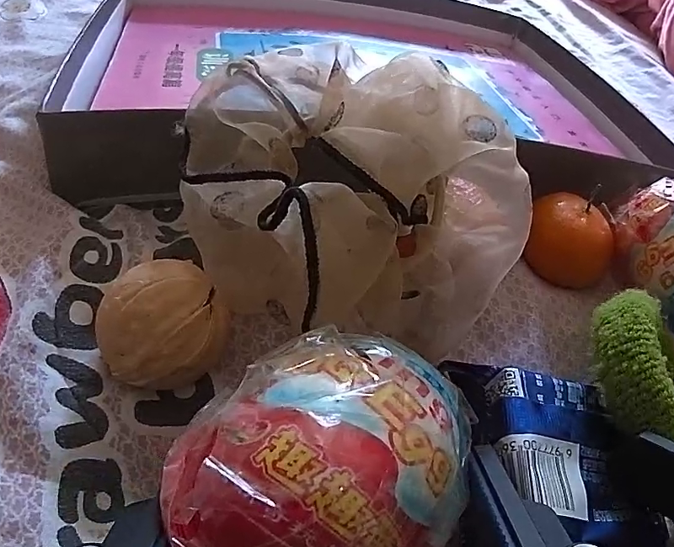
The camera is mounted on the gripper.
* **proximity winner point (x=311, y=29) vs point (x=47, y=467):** point (x=47, y=467)
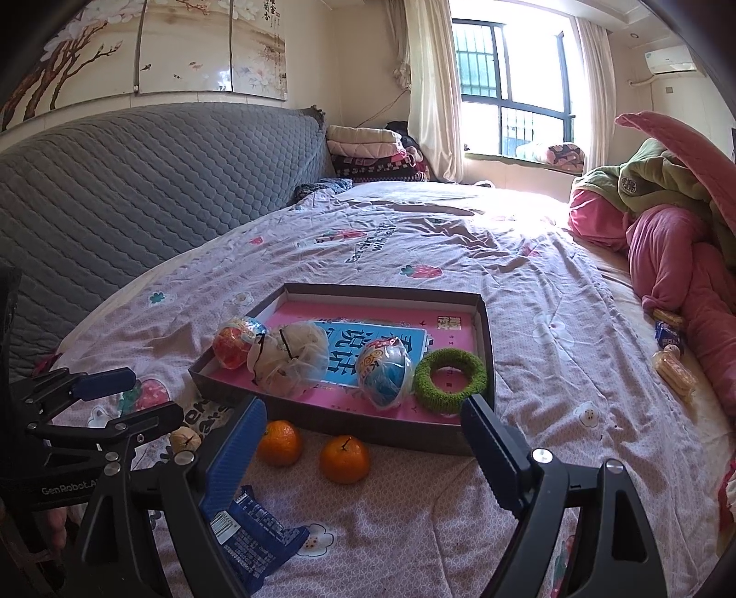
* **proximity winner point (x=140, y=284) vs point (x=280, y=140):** point (x=140, y=284)
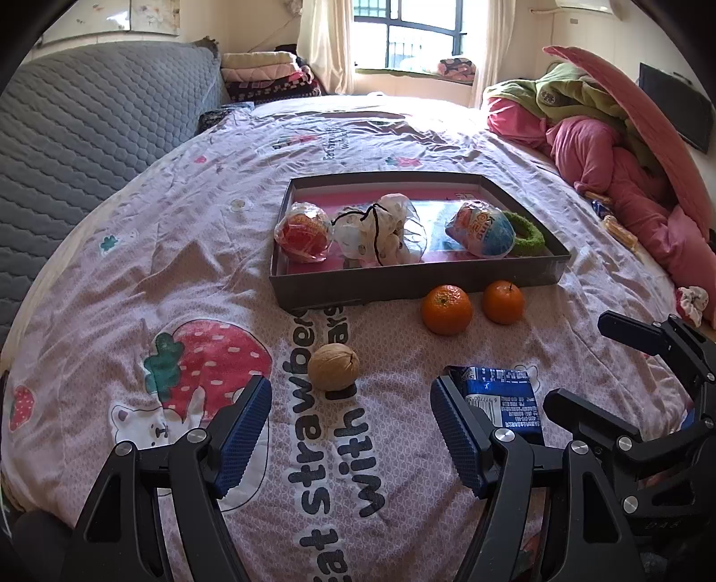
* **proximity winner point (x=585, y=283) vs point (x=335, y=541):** point (x=335, y=541)
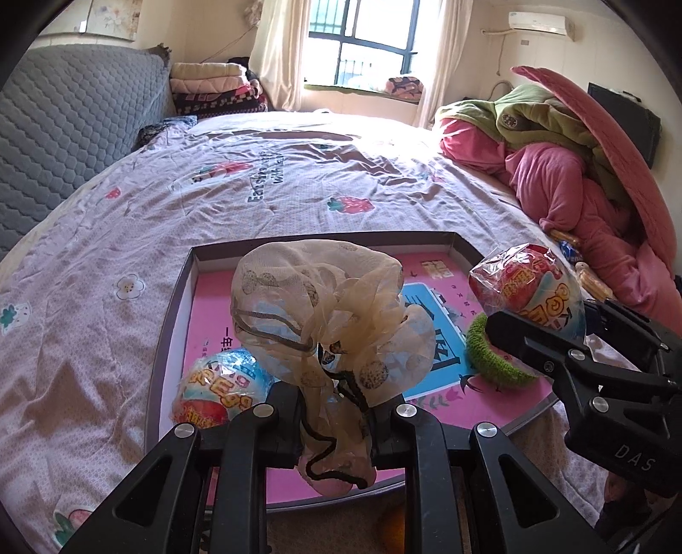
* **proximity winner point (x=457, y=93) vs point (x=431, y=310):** point (x=431, y=310)
